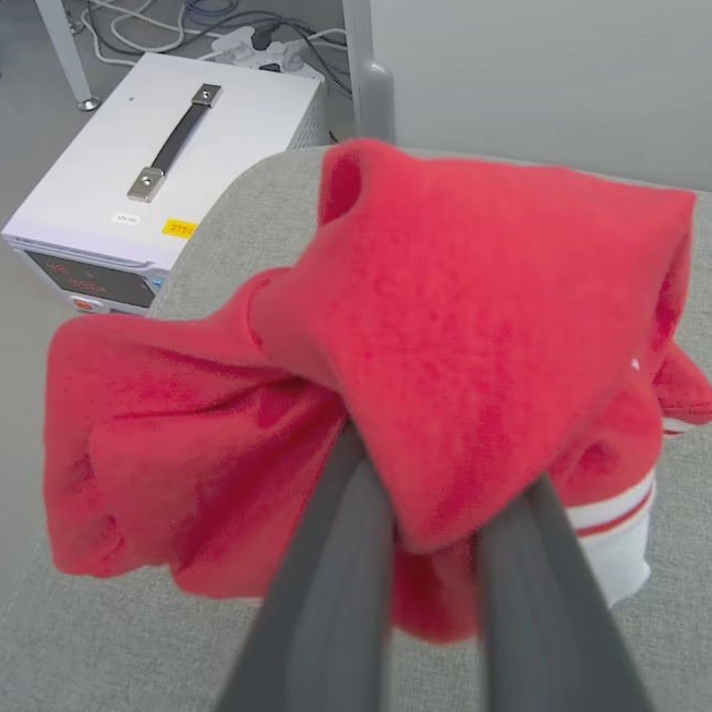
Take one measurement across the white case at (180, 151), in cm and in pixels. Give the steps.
Actual size ≈ 39.5 cm
Opposite edges: (42, 282), (266, 70)
Apparent size = √((266 - 42)² + (282 - 70)²) = 308 px
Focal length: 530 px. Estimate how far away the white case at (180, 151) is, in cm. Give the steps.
Distance = focal length × actual size / apparent size = 530 × 39.5 / 308 = 68.0 cm
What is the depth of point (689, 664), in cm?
21.1
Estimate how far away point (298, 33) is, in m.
0.995
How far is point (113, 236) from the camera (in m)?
0.579
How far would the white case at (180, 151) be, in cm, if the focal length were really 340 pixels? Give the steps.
Distance = focal length × actual size / apparent size = 340 × 39.5 / 308 = 43.6 cm
